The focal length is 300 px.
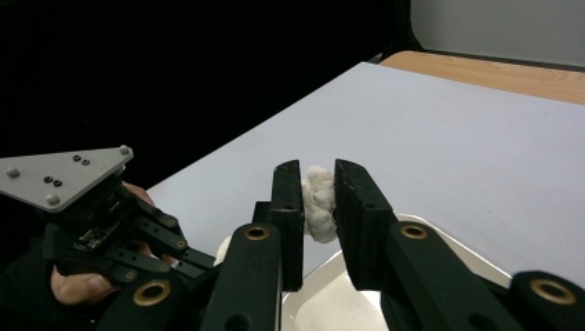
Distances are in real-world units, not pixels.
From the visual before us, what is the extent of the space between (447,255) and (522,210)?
24.7 centimetres

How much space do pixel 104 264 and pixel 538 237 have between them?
1.052 feet

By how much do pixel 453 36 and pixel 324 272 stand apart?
1245mm

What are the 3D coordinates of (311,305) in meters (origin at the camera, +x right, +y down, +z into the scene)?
(0.016, 0.117, 0.250)

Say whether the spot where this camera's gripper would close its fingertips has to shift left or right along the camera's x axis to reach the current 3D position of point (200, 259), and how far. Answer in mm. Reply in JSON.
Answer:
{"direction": "left", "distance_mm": 79}

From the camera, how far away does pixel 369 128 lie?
41.5cm

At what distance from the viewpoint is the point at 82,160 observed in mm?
199

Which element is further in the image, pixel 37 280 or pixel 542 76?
pixel 542 76

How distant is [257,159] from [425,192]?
0.814 feet

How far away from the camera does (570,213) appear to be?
9.16 inches

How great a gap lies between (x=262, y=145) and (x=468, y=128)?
0.941ft

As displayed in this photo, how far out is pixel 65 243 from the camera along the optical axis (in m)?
0.214

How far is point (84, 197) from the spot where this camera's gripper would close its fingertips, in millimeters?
171

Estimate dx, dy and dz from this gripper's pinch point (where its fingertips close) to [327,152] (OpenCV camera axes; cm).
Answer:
(4.0, -2.4, 29.7)

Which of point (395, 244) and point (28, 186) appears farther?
point (28, 186)

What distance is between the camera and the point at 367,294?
0.240m

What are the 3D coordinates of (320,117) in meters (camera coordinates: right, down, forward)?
(0.047, -0.076, 0.485)

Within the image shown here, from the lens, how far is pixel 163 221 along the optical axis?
0.240 metres

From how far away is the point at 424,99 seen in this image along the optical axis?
1.377 ft

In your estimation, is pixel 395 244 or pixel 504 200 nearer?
pixel 395 244

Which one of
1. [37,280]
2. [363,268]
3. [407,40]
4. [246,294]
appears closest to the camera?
[246,294]

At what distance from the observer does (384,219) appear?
0.244ft

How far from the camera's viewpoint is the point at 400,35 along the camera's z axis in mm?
1238

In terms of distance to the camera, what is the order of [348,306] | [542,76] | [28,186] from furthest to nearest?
[542,76] > [348,306] > [28,186]

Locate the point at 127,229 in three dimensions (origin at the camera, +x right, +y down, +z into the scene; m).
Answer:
(-0.130, 0.051, 0.236)

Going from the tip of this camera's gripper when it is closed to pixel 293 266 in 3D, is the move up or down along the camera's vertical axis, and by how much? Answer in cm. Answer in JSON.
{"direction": "down", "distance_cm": 2.0}

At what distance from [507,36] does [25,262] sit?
4.439ft
